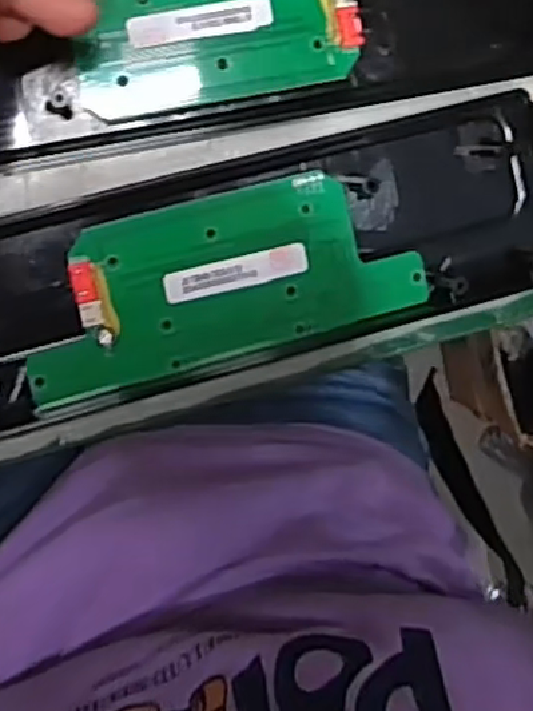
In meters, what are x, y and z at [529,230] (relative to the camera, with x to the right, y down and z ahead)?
(0.095, -0.046, 0.313)

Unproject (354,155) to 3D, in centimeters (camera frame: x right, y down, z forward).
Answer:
(3.1, -7.0, 29.8)

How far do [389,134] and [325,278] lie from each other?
2.21 inches

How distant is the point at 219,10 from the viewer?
27.6 centimetres

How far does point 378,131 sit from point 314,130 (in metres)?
0.02

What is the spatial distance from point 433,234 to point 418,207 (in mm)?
11

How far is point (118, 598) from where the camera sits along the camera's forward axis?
408 mm

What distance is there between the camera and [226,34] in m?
0.28

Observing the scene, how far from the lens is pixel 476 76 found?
30.2cm

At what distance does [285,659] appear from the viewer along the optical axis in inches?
11.72

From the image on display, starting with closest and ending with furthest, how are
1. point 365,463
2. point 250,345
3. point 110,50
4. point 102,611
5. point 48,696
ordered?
point 110,50
point 250,345
point 48,696
point 102,611
point 365,463

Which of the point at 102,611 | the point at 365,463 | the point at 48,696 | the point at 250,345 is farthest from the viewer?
the point at 365,463

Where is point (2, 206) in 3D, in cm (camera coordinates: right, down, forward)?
(-8.9, -5.0, 28.3)

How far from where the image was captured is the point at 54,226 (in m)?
0.29

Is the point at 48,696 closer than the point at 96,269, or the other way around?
the point at 96,269

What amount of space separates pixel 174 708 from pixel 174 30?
0.22m

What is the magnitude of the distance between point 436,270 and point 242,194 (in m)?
0.08

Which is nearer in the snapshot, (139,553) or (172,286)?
(172,286)

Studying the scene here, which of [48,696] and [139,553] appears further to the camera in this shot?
[139,553]

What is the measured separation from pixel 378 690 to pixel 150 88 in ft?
0.65

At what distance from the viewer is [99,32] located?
269 millimetres

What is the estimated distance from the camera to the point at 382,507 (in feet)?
1.49

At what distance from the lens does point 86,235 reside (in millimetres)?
280
